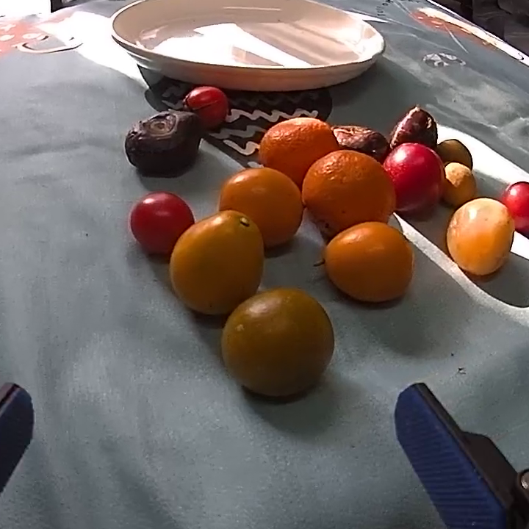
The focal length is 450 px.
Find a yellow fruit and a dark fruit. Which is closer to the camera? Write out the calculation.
Yellow fruit: pixel (218, 257), depth ≈ 17.1 cm
Dark fruit: pixel (161, 144), depth ≈ 24.7 cm
Compare the depths: 17.1 < 24.7
Closer: yellow fruit
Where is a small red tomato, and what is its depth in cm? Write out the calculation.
Location: (161, 217)
Edge pixels: (140, 244), (177, 196)
Apparent size = √((177 − 140)² + (244 − 196)²) = 61 px
Actual size ≈ 2.8 cm
Distance from the camera = focal length × actual size / apparent size = 450 × 2.8 / 61 = 20.7 cm
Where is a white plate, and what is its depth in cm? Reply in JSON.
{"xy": [218, 38], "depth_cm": 41.5}
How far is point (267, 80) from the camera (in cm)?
30.3
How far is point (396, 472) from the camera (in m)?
0.123
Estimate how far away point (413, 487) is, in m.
0.119
